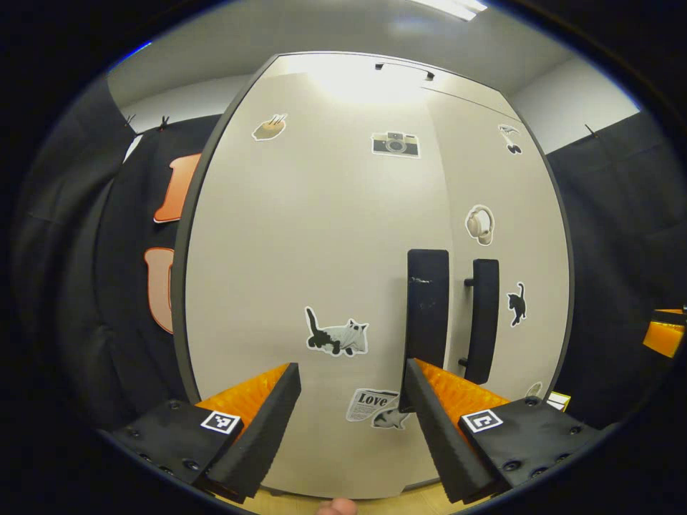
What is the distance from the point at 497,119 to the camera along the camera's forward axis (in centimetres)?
25.9

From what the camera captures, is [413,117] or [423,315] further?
[413,117]

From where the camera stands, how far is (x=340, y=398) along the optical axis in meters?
0.173

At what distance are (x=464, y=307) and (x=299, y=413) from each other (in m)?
0.198

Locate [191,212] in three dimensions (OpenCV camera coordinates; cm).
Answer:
(-15.7, -5.4, 19.5)

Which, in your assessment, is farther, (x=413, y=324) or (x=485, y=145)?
(x=485, y=145)

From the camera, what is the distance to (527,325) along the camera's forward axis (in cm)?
20.0

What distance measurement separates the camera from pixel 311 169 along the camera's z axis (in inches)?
8.30

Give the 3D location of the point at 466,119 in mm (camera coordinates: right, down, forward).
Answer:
(181, -237, 248)

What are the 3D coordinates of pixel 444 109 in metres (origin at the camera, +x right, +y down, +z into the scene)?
(0.148, -0.254, 0.249)

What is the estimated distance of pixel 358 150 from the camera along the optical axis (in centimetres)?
21.9

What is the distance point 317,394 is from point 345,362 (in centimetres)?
4.6

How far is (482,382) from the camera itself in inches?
6.24

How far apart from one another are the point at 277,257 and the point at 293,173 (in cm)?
9.6

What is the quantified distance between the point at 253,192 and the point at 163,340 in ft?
2.494

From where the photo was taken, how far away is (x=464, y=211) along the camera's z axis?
21.5 centimetres

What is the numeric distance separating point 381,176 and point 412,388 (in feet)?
0.688

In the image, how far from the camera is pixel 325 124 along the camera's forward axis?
224 millimetres

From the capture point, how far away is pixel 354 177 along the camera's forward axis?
0.212 m

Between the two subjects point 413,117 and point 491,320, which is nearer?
point 491,320

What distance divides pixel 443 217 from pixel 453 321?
118 millimetres
